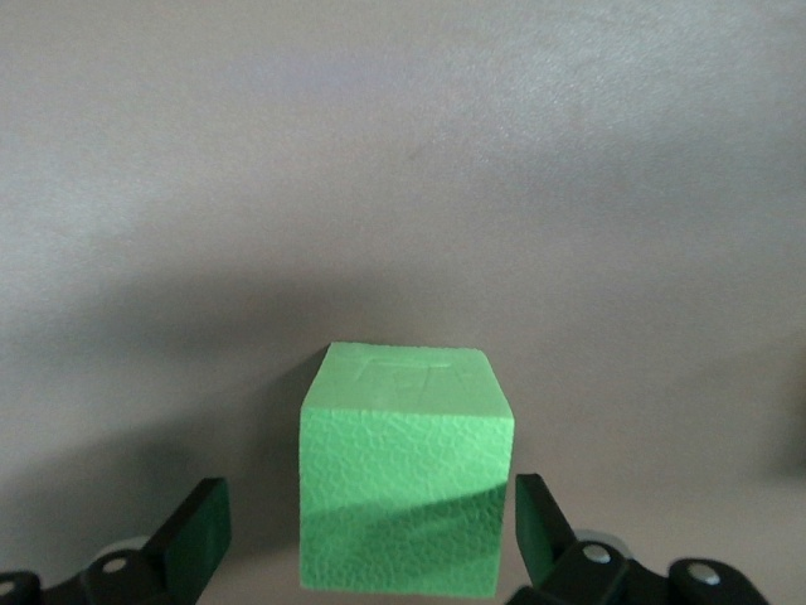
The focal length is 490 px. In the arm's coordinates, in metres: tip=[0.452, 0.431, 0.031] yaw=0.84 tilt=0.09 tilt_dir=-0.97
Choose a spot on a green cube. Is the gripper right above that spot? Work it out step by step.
Green cube: pixel (406, 485)
Spot straight below the gripper: (373, 482)
Gap right in the image ≈ 0.011 m
Gap up in the image ≈ 0.011 m
Image right, in the arm's axes = (cos(yaw), sin(yaw)) = (cos(0.84), sin(0.84)) = (0.667, 0.745)
Image up, in the arm's axes = (-sin(yaw), cos(yaw)) = (-0.745, 0.667)
Move = gap right · image right + gap up · image up = 0.011 · (0.667, 0.745) + 0.011 · (-0.745, 0.667) = (-0.001, 0.016) m
Target = tip + move = (0.452, 0.431) + (-0.001, 0.016) = (0.451, 0.447) m
Distance to move = √((-0.001)² + 0.016²) = 0.016 m
Lined up (within 0.02 m)? 0.016 < 0.02, so yes
